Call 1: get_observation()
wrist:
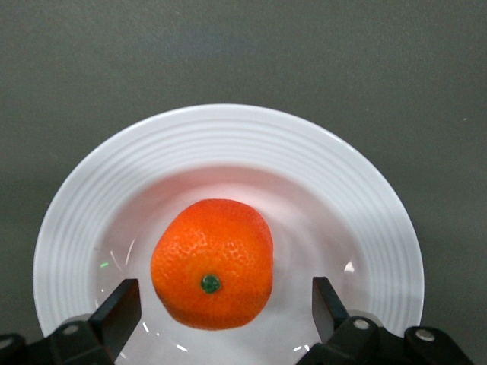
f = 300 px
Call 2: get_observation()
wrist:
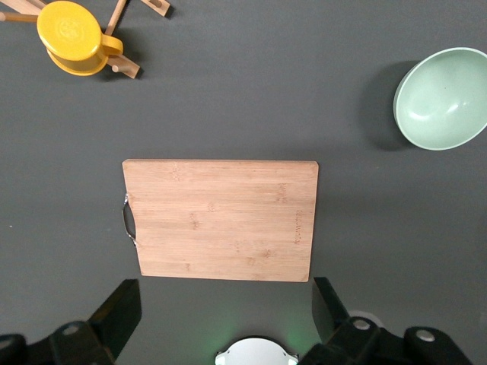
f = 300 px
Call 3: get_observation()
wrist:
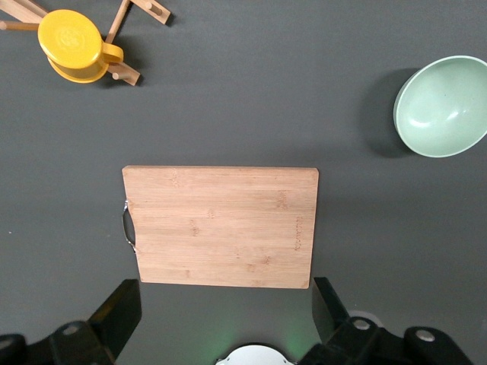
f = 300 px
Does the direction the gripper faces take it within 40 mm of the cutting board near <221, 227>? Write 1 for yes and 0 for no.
0

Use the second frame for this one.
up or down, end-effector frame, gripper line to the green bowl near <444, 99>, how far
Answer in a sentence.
Go 166 mm up.

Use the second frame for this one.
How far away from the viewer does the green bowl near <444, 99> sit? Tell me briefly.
Depth: 433 mm.

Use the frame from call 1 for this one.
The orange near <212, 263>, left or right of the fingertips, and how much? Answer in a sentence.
That's 4 mm to the left.

